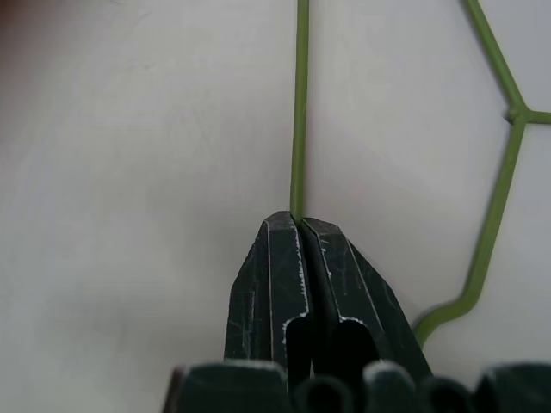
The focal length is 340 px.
- camera-to-surface at [141, 99] distance (centimeters): 12.1
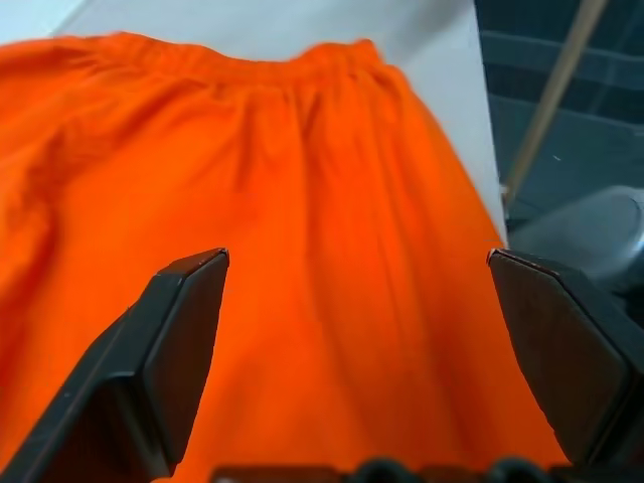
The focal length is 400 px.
- camera-to-surface at [199, 327] distance (centimeters): 8.1
